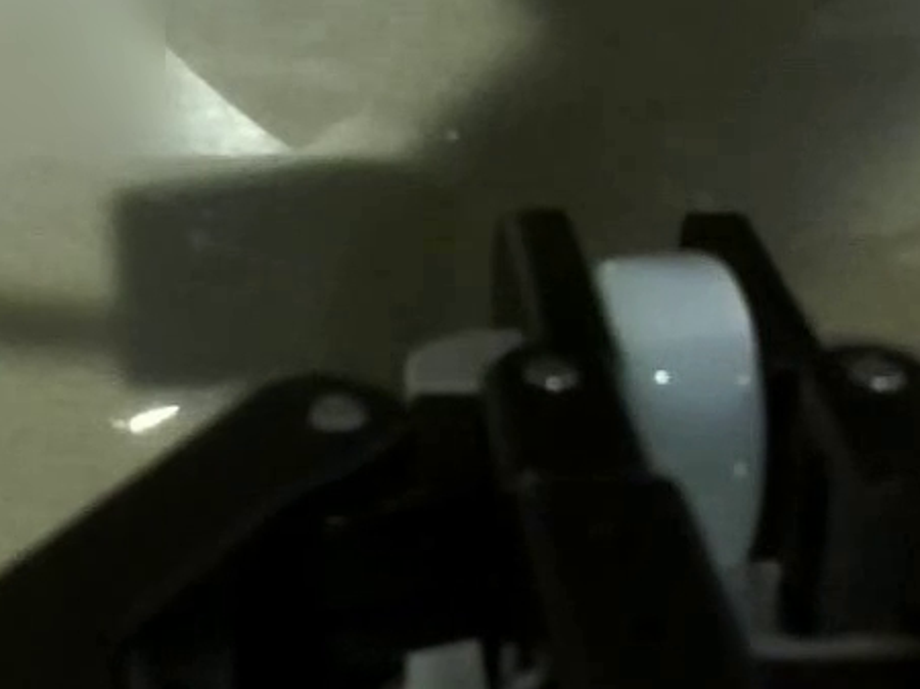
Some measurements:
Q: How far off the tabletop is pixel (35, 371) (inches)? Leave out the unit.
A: 0
